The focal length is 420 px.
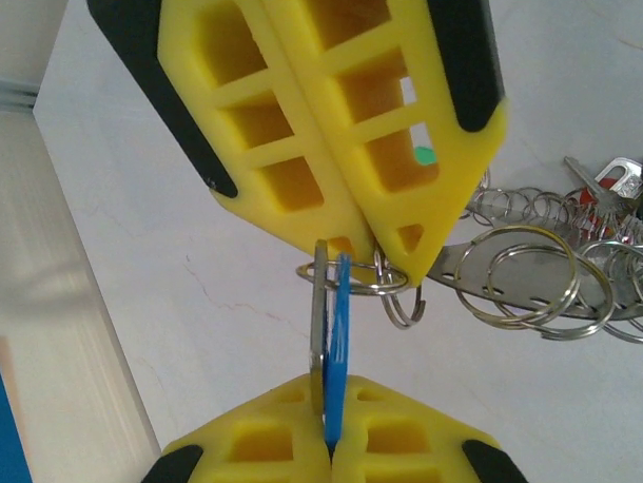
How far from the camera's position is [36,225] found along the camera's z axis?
0.626m

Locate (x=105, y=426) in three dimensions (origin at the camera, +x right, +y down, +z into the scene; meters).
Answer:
(-0.286, 0.246, 0.548)

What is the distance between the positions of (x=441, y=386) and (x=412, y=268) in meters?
0.231

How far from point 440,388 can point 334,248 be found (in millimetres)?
235

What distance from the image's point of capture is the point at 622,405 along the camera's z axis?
0.699 feet

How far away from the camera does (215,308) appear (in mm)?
428

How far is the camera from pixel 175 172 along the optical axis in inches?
17.48

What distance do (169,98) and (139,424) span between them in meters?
0.619

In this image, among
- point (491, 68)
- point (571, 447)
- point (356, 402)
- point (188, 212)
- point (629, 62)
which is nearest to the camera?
point (491, 68)

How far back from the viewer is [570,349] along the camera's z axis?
0.739 feet

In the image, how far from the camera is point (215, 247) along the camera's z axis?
416mm

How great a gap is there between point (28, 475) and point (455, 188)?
0.613 m

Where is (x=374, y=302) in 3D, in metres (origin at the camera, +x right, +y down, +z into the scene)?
(0.039, 0.045, 0.304)

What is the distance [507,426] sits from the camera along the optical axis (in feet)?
0.826

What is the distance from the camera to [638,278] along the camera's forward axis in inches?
7.50

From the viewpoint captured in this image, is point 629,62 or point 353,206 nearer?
point 353,206

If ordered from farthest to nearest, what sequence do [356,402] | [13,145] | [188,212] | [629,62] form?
[13,145]
[188,212]
[629,62]
[356,402]

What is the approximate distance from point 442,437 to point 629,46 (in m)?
0.221

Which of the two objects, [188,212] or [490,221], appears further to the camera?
[188,212]

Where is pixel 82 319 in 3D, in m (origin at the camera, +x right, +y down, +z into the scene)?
(-0.345, 0.112, 0.599)

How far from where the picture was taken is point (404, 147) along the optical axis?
0.239ft

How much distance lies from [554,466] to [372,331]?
13.8cm
